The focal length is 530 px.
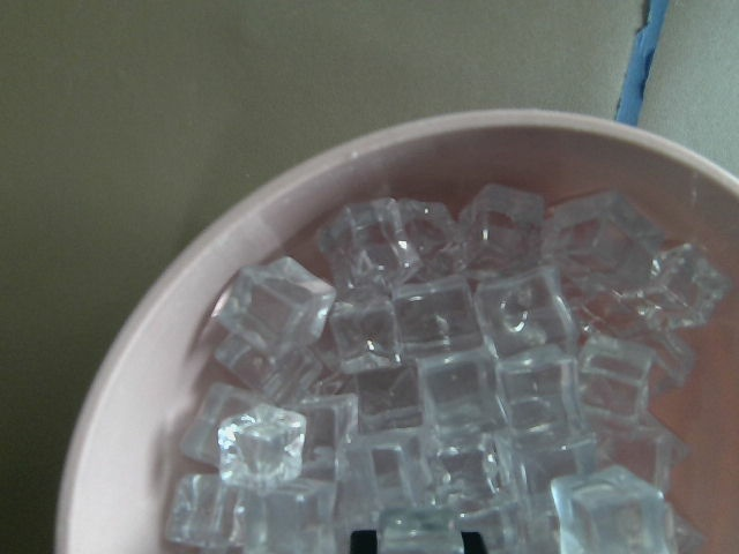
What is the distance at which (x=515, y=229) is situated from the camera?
16.3cm

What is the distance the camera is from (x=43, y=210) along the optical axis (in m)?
0.198

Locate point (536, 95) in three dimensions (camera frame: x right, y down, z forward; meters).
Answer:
(0.067, -0.073, 0.216)

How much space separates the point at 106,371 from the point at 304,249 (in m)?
0.070

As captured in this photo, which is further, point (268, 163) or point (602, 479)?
point (268, 163)

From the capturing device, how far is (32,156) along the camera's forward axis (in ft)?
0.641

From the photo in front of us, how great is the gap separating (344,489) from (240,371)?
0.156 feet

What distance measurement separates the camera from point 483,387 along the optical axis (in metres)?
0.158

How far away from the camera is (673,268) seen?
0.154m

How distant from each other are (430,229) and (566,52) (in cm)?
11.1

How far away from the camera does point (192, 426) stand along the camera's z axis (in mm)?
167

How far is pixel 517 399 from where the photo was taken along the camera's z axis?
0.158 metres

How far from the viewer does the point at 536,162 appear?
0.454 feet

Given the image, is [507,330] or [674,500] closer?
[507,330]

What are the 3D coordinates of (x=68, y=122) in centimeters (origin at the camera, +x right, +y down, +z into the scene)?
(-11.1, -5.6, 19.6)

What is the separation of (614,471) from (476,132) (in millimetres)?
112

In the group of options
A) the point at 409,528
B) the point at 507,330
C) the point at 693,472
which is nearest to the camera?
the point at 409,528

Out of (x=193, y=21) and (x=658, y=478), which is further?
(x=193, y=21)

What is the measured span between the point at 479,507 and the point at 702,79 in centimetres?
19.7

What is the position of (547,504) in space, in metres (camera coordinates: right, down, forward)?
(0.051, 0.067, 0.155)

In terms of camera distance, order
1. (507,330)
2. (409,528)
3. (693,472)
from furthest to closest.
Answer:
(693,472), (507,330), (409,528)

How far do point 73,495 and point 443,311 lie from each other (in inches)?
4.04

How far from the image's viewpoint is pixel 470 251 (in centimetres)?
16.3
